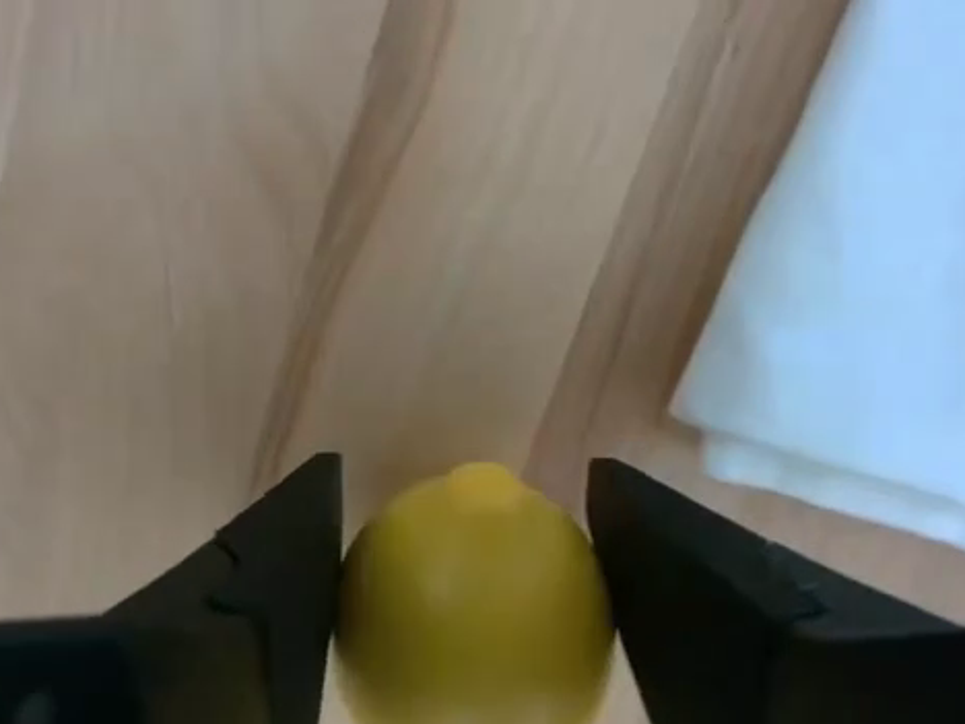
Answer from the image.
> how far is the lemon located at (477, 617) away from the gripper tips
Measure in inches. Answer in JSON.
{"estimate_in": 1.2}
